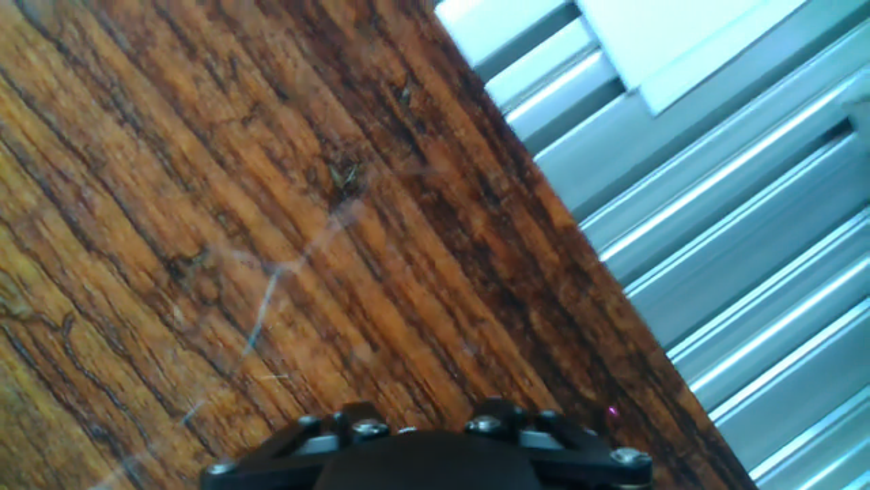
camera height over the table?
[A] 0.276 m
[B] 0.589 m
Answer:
A
